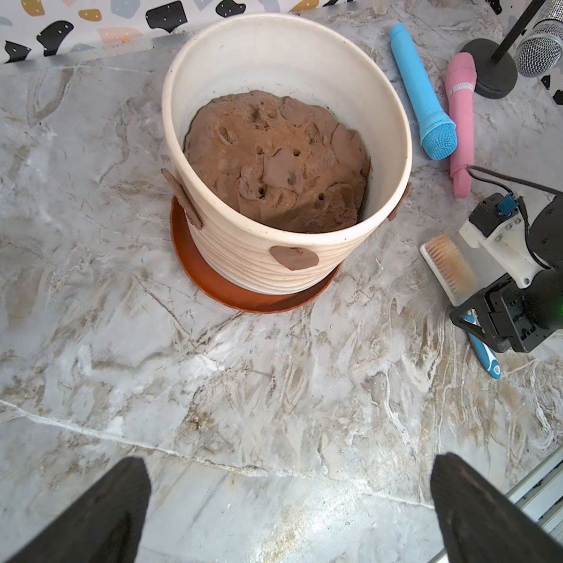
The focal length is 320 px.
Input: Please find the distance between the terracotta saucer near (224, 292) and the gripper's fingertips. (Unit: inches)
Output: It measures 11 in.
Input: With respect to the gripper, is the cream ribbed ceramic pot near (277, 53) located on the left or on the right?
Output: Left, no doubt.
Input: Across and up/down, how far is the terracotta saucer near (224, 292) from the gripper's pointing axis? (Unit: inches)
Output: It's 3 in left and 3 in down in the gripper's frame.
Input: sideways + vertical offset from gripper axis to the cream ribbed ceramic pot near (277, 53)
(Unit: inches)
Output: It's 1 in left and 6 in up.
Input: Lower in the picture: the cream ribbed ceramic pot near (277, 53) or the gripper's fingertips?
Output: In the picture, the gripper's fingertips appear lower than the cream ribbed ceramic pot near (277, 53).
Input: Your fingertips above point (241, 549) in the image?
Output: Yes.
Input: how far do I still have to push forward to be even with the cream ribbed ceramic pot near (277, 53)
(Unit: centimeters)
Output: I'd say 31 cm.
